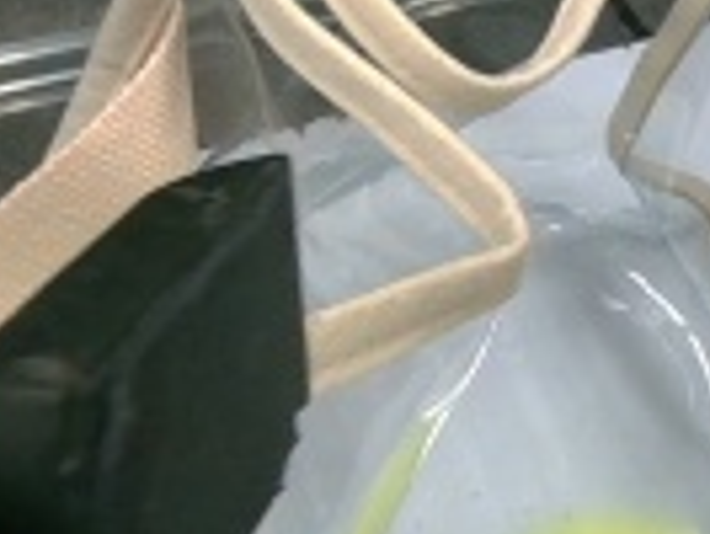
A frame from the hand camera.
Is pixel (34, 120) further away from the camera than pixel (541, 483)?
Yes
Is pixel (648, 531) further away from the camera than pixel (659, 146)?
No
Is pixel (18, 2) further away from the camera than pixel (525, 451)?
Yes
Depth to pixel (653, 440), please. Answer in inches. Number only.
13.5
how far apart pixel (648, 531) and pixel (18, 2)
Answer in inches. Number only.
44.6
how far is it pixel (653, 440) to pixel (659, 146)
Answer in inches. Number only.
4.2
